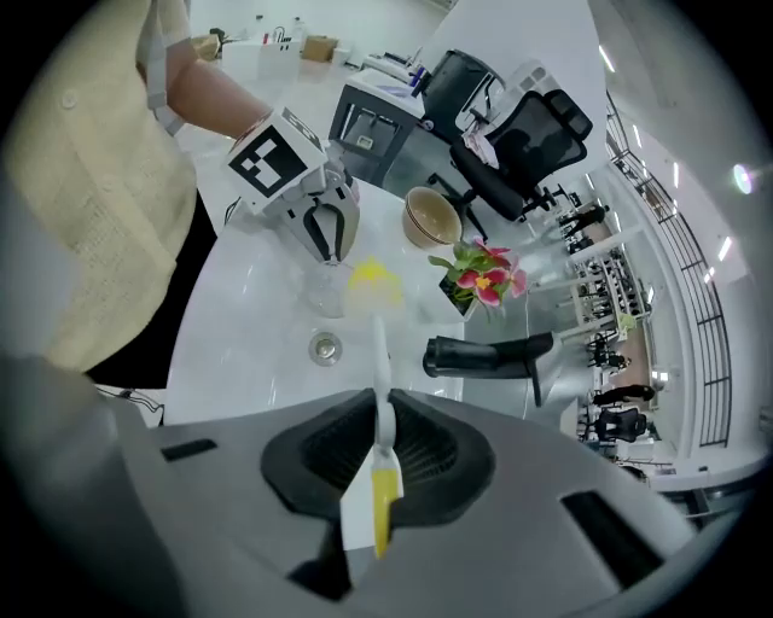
How wide is the drain seen at (326, 348) from the gripper's point of view (centimeters)? Leave out the unit.
=> 4.2
What's the z-distance of the drain seen at (326, 348) from the camera (centimeters)? Leave out the unit.
=> 22.6
